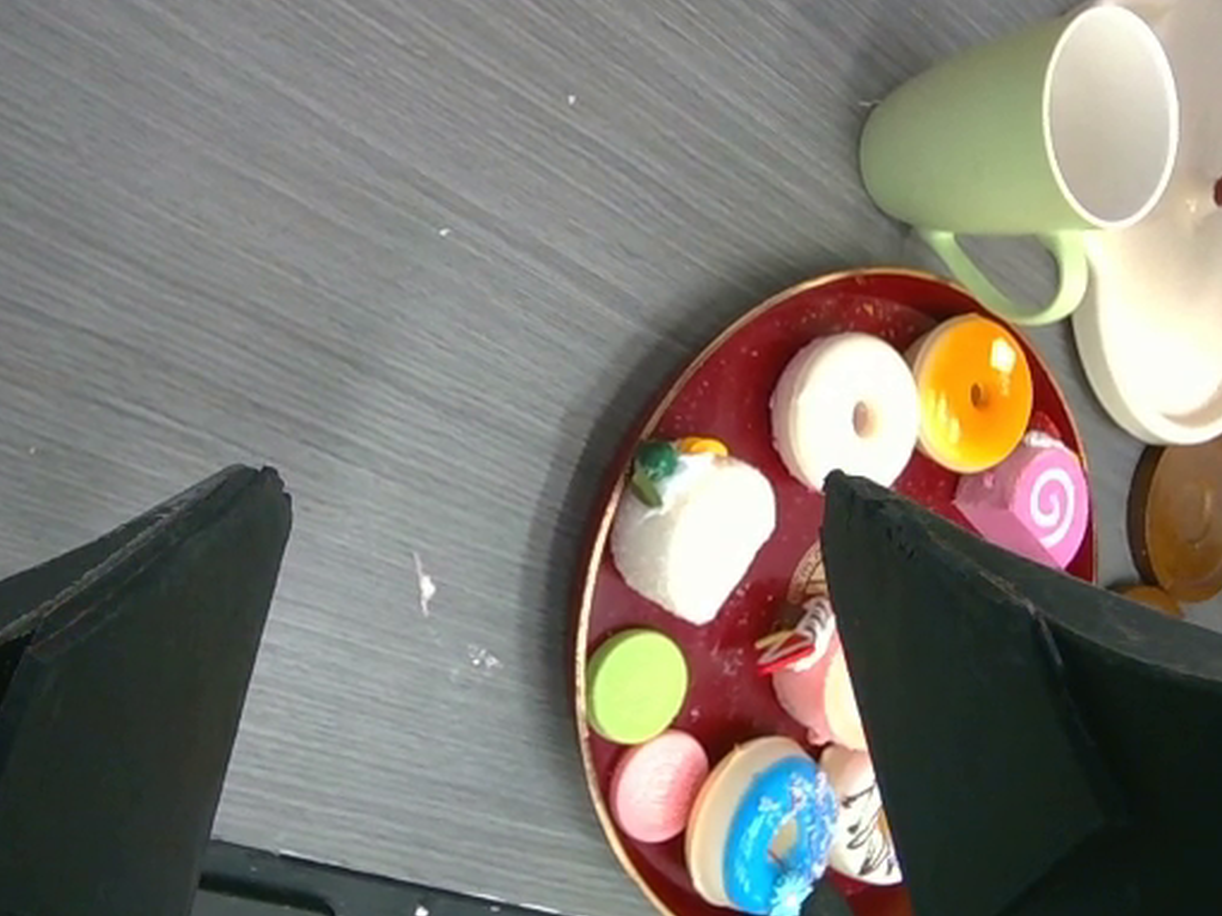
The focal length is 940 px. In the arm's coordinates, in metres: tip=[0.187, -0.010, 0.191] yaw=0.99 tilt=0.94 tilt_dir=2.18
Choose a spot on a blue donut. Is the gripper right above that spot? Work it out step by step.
Blue donut: at (766, 886)
Where the gripper would land: (302, 414)
Gap right in the picture ≈ 0.166 m
Gap up in the picture ≈ -0.185 m
Picture right, in the arm's axes = (cos(yaw), sin(yaw)) = (cos(0.99), sin(0.99)) = (0.549, 0.836)
Picture up, in the arm's axes = (-sin(yaw), cos(yaw)) = (-0.836, 0.549)
Move = gap right * picture right + gap up * picture up = 0.166 * (0.549, 0.836) + (-0.185) * (-0.836, 0.549) = (0.246, 0.037) m
Goal = tip + move = (0.187, -0.010) + (0.246, 0.037) = (0.433, 0.027) m
Length of the move = sqrt(0.246^2 + 0.037^2) = 0.249 m
Lined up (within 0.02 m)? 0.249 >= 0.02, so no
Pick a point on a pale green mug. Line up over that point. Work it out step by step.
Pale green mug: at (1041, 132)
Where the gripper would land: (302, 414)
Gap right in the picture ≈ 0.236 m
Gap up in the picture ≈ 0.098 m
Picture right, in the arm's axes = (cos(yaw), sin(yaw)) = (cos(0.99), sin(0.99)) = (0.549, 0.836)
Picture up, in the arm's axes = (-sin(yaw), cos(yaw)) = (-0.836, 0.549)
Move = gap right * picture right + gap up * picture up = 0.236 * (0.549, 0.836) + 0.098 * (-0.836, 0.549) = (0.048, 0.251) m
Goal = tip + move = (0.187, -0.010) + (0.048, 0.251) = (0.235, 0.241) m
Length of the move = sqrt(0.048^2 + 0.251^2) = 0.256 m
Already lined up (within 0.02 m)? 0.256 >= 0.02, so no
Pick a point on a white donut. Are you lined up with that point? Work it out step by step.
White donut: at (845, 395)
Where the gripper would land: (302, 414)
Gap right in the picture ≈ 0.208 m
Gap up in the picture ≈ 0.002 m
Picture right, in the arm's axes = (cos(yaw), sin(yaw)) = (cos(0.99), sin(0.99)) = (0.549, 0.836)
Picture up, in the arm's axes = (-sin(yaw), cos(yaw)) = (-0.836, 0.549)
Move = gap right * picture right + gap up * picture up = 0.208 * (0.549, 0.836) + 0.002 * (-0.836, 0.549) = (0.113, 0.175) m
Goal = tip + move = (0.187, -0.010) + (0.113, 0.175) = (0.300, 0.165) m
Length of the move = sqrt(0.113^2 + 0.175^2) = 0.208 m
Lined up (within 0.02 m)? 0.208 >= 0.02, so no
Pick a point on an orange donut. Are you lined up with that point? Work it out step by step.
Orange donut: at (967, 359)
Where the gripper would land: (302, 414)
Gap right in the picture ≈ 0.280 m
Gap up in the picture ≈ 0.016 m
Picture right, in the arm's axes = (cos(yaw), sin(yaw)) = (cos(0.99), sin(0.99)) = (0.549, 0.836)
Picture up, in the arm's axes = (-sin(yaw), cos(yaw)) = (-0.836, 0.549)
Move = gap right * picture right + gap up * picture up = 0.280 * (0.549, 0.836) + 0.016 * (-0.836, 0.549) = (0.140, 0.243) m
Goal = tip + move = (0.187, -0.010) + (0.140, 0.243) = (0.327, 0.233) m
Length of the move = sqrt(0.140^2 + 0.243^2) = 0.280 m
Lined up (within 0.02 m)? 0.280 >= 0.02, so no
